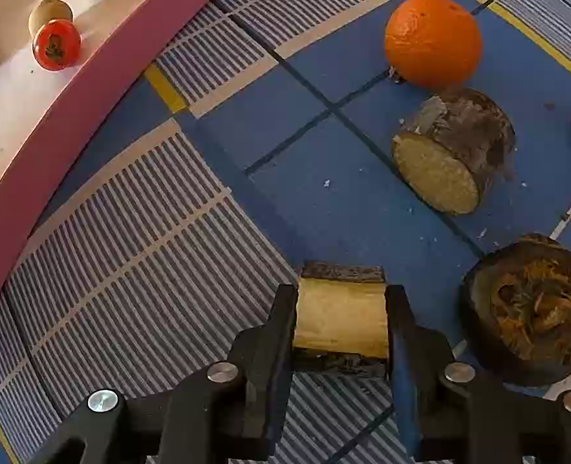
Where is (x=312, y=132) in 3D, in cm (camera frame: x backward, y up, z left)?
(-14.8, 3.8, -1.0)

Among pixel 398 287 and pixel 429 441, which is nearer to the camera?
pixel 429 441

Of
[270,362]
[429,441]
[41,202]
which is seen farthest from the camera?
[41,202]

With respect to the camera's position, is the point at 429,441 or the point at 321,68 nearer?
the point at 429,441

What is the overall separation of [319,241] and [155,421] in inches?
3.22

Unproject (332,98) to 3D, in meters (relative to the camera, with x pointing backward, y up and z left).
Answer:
(-0.152, 0.053, -0.018)

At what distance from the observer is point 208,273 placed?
135mm

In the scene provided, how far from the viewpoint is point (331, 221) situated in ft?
0.449

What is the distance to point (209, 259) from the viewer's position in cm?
13.7

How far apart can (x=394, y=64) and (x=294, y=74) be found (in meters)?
0.042

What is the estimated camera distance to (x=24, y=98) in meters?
0.171

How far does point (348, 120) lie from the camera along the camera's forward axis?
5.85 inches

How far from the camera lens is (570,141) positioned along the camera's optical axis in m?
0.134

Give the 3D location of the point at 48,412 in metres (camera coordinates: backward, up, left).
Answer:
(-0.122, -0.071, 0.093)

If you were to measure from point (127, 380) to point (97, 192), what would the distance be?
0.073 meters

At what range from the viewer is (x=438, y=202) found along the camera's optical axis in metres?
0.127

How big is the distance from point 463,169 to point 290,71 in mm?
88

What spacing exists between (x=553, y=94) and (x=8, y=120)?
27.1 centimetres

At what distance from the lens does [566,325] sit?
0.301 ft

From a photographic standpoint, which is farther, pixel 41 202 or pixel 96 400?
pixel 41 202

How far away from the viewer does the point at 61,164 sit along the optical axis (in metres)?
0.145

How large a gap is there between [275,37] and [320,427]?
0.157 meters

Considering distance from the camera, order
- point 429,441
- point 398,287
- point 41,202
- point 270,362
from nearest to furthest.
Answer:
point 429,441
point 270,362
point 398,287
point 41,202
